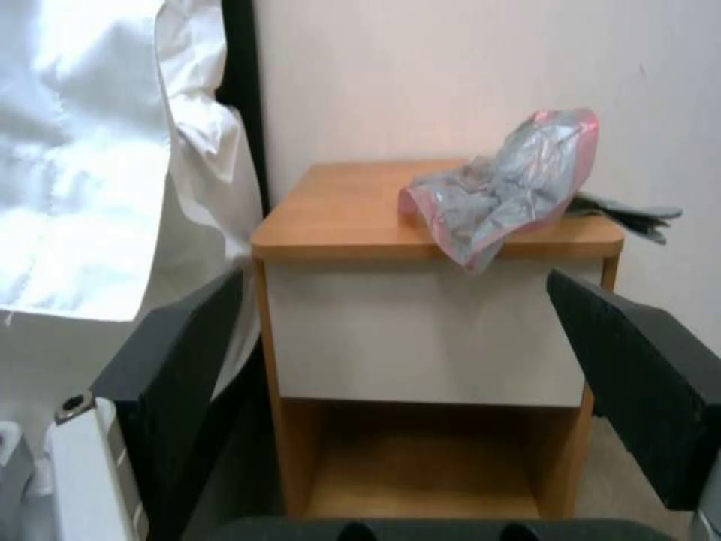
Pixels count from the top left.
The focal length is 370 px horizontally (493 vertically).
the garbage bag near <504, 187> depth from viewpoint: 375 mm
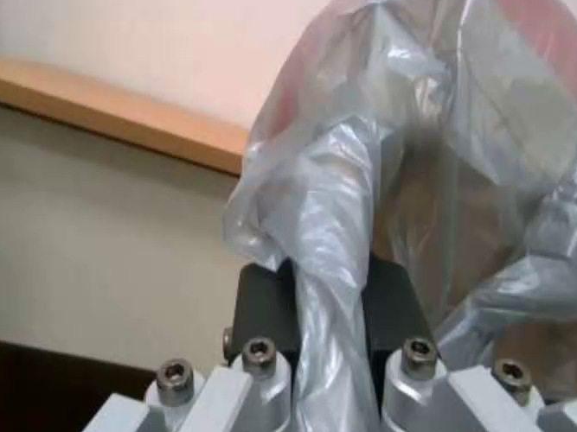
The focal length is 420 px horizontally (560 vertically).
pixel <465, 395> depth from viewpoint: 80 mm
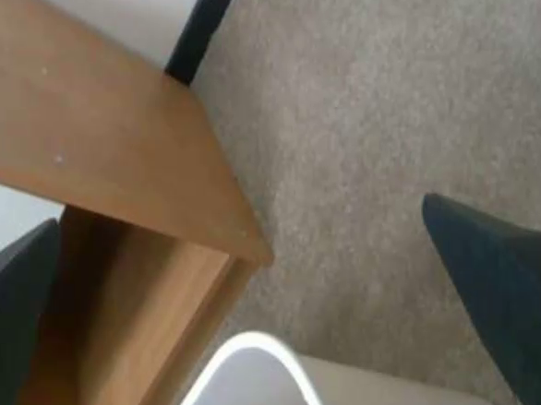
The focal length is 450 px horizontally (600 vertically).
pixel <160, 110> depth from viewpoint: 651 mm
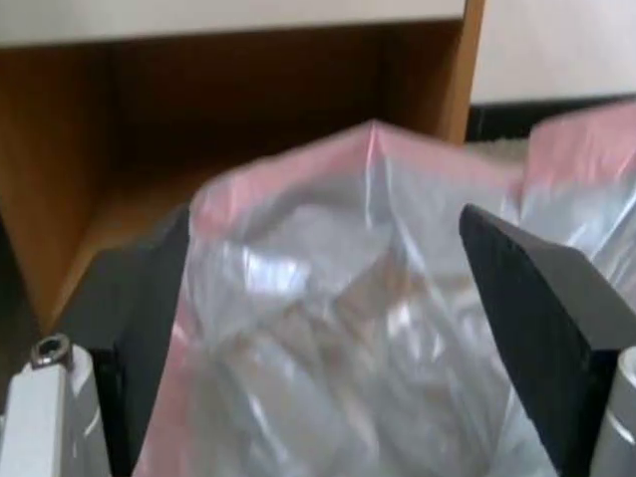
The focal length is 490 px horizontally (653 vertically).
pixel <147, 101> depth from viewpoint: 661 mm
